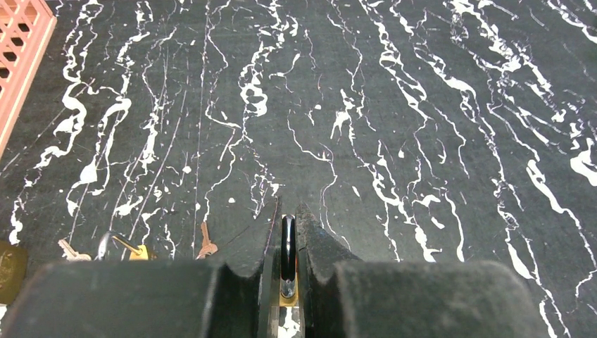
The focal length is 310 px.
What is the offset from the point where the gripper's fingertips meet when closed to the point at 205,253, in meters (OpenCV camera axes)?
(-0.060, 0.041, 0.067)

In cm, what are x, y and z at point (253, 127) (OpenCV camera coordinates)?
(-3.7, -4.2, 28.3)

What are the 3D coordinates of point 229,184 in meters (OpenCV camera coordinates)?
(-0.053, 0.010, 0.252)

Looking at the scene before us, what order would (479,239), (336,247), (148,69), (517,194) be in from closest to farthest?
1. (336,247)
2. (479,239)
3. (517,194)
4. (148,69)

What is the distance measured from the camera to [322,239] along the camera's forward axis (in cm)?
9.6

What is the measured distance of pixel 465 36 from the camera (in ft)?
1.209

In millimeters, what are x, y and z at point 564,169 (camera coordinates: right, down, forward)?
(250, -2, 276)

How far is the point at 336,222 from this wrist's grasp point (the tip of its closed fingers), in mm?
100

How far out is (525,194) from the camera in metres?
0.261

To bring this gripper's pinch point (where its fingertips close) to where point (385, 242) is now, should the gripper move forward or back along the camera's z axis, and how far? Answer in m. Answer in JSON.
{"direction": "forward", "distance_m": 0.084}

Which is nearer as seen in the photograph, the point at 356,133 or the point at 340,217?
the point at 340,217

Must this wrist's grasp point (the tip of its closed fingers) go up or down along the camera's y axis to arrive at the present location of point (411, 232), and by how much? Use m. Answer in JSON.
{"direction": "down", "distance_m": 0.030}

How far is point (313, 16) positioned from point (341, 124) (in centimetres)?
17.1

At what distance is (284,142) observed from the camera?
27.6cm

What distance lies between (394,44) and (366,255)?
254 mm

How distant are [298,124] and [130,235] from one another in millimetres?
167

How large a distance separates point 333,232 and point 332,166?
0.060 m

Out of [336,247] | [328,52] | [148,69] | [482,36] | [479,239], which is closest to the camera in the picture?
[336,247]

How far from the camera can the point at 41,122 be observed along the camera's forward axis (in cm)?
27.4

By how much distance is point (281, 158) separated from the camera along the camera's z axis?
26.7cm

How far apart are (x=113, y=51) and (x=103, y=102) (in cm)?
7.5

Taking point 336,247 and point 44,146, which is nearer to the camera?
point 336,247

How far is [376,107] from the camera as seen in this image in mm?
303

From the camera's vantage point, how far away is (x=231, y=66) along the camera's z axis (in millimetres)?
322

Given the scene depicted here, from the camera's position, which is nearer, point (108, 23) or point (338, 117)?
point (338, 117)

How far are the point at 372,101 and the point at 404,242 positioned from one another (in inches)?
5.68

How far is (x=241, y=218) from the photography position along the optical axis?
238mm
